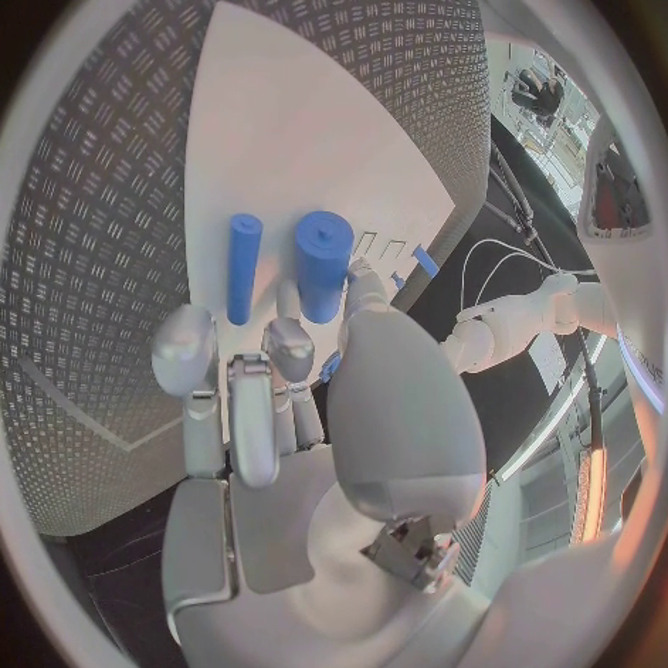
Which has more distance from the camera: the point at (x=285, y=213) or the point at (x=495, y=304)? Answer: The point at (x=495, y=304) is farther.
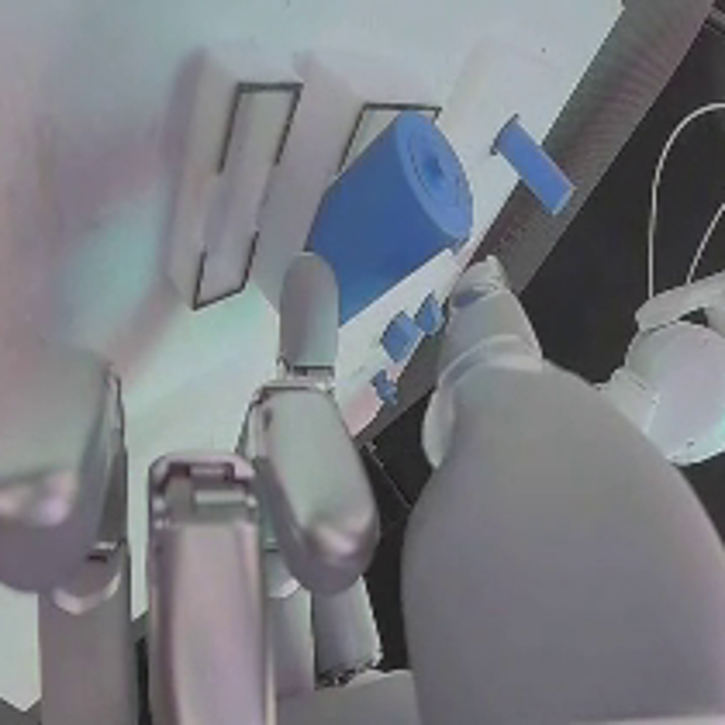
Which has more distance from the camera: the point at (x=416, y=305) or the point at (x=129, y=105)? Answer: The point at (x=416, y=305) is farther.
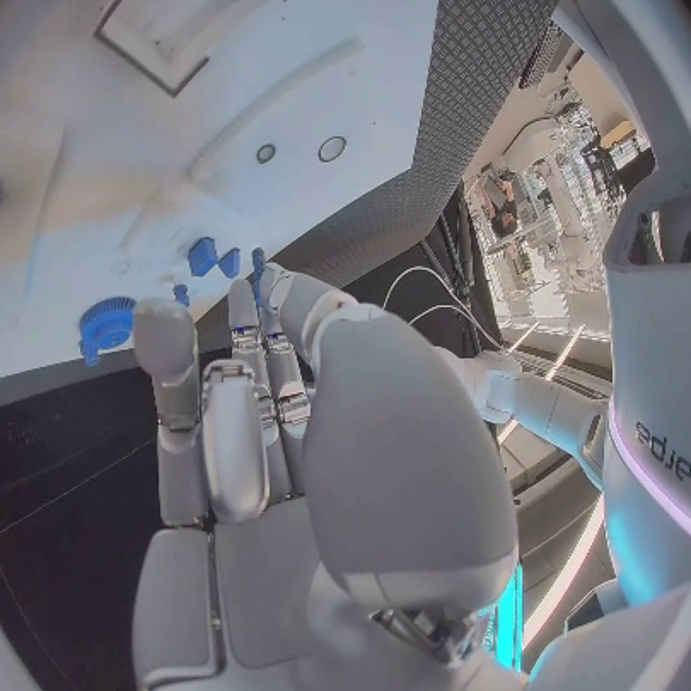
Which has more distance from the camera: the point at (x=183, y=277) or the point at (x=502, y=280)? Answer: The point at (x=502, y=280) is farther.
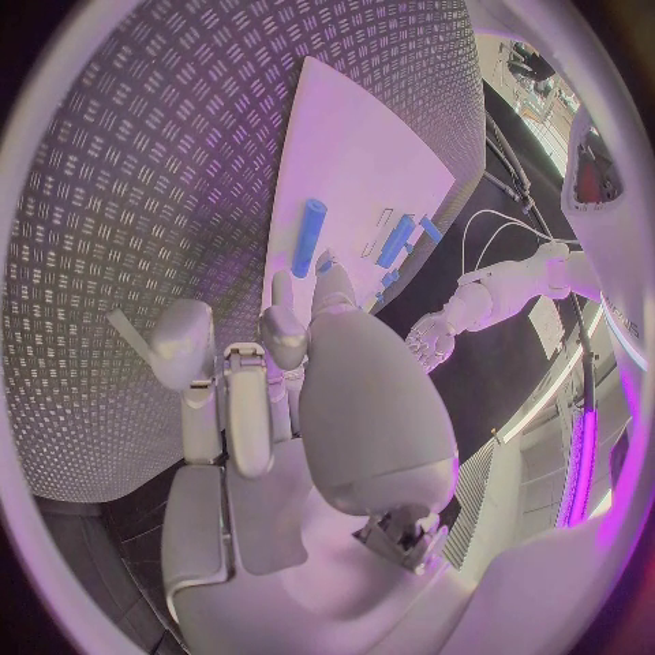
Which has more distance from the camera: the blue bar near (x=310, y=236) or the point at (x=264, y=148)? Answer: The blue bar near (x=310, y=236) is farther.
